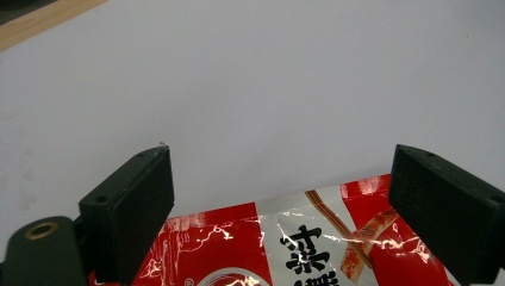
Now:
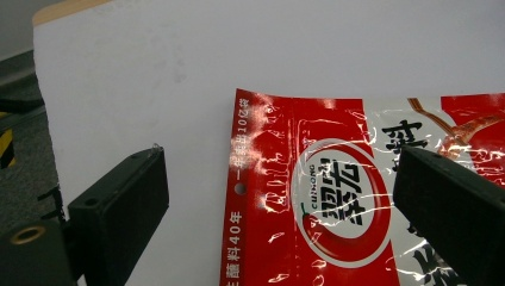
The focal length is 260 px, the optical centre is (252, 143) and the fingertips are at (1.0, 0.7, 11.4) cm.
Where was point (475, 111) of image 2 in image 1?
[375, 204]
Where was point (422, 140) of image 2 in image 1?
[323, 252]
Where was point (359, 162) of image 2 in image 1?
out of view
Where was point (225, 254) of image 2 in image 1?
out of view
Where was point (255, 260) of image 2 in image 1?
out of view
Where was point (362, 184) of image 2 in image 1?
out of view
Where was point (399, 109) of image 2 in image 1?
[297, 208]
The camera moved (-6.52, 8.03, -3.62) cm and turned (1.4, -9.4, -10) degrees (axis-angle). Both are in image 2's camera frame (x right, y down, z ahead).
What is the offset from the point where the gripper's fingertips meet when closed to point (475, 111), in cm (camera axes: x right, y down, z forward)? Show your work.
In image 1: (375, 204)
Lens distortion: small
Corrected for the turn = (375, 204) rotated by (-1.4, 9.4, 10) degrees = (418, 244)
Shift in y = 244 − 111 = 133 px
Pixels from centre = 244 − 143 = 101 px
Depth = (focal length × move down − pixels from centre × move ahead) ÷ shift = (260 × 8.03 − 101 × (-3.62)) ÷ 133 = (2087.8 − (-365.62)) ÷ 133 = 2453.42 ÷ 133 = 18.4 cm
Right of the camera ≈ 16.0 cm
Down from the camera ≈ -2.3 cm
Offset = (right, down, depth) − fingertips = (16.0, -2.3, 18.4) − (1.0, 0.7, 11.4) = (15.0, -3.0, 7.0) cm
Would the fingertips close on that exact spot? no
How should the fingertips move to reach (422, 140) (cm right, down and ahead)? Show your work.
In image 1: (323, 252)
Lens distortion: small
Corrected for the turn = (323, 252) rotated by (-1.4, 9.4, 10) degrees = (350, 281)
Shift in y = 281 − 140 = 141 px
Pixels from centre = 281 − 143 = 138 px
Depth = (focal length × move down − pixels from centre × move ahead) ÷ shift = (260 × 8.03 − 138 × (-3.62)) ÷ 141 = (2087.8 − (-499.56)) ÷ 141 = 2587.36 ÷ 141 = 18.4 cm
Right of the camera = (x − centre x) × depth ÷ focal length = (422 − 252) × 18.4 ÷ 260 = 12.0 cm
Down from the camera = (y − centre y) × depth ÷ focal length = (140 − 143) × 18.4 ÷ 260 = -0.2 cm
Offset = (right, down, depth) − fingertips = (12.0, -0.2, 18.4) − (1.0, 0.7, 11.4) = (11.0, -0.9, 7.0) cm
Would the fingertips close on that exact spot? no
